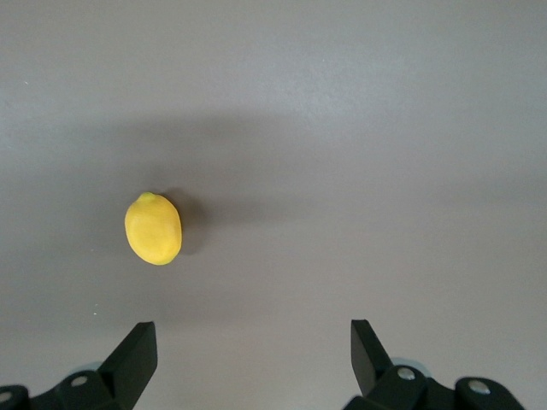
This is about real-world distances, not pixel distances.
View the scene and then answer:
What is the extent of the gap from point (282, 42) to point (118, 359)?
1.180 feet

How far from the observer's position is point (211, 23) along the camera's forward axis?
1.207 feet

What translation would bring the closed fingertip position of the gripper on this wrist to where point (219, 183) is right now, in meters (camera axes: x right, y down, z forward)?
(-0.061, -0.089, 0.255)

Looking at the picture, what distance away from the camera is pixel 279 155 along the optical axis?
1.350 feet

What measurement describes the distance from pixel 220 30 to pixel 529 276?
52.8cm

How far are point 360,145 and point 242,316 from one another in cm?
28.6

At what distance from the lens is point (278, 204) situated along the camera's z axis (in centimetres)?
42.9

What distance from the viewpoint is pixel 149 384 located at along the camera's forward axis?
500mm

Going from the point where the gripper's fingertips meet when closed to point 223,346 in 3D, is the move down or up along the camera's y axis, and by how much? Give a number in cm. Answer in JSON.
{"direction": "down", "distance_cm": 14.7}

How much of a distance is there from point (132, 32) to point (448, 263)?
496mm

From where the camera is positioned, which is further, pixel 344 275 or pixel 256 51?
pixel 344 275

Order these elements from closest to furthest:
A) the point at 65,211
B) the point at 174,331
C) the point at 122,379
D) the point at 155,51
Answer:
the point at 122,379 → the point at 155,51 → the point at 65,211 → the point at 174,331

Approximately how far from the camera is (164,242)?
38.3 centimetres

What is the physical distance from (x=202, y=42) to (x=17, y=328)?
0.47 metres

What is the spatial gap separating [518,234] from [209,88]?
45.2cm

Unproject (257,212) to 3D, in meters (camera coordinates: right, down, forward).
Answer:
(-0.023, 0.008, 0.431)

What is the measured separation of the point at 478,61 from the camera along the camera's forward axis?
1.268 ft

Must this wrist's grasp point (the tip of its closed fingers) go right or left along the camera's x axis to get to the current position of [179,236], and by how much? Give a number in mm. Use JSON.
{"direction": "left", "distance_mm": 105}

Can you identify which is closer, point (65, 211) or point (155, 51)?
point (155, 51)

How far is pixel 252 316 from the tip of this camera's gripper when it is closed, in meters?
0.33

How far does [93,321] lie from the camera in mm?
468

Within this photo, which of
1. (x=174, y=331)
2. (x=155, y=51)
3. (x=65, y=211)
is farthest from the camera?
(x=174, y=331)

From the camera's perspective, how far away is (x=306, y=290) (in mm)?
464

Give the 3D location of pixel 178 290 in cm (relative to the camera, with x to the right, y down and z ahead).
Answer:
(-13.6, 11.8, 45.9)

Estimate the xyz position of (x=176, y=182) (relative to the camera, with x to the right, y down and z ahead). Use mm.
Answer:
(-125, -30, 417)

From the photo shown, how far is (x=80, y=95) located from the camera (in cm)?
38.5

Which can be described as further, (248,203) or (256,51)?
(248,203)
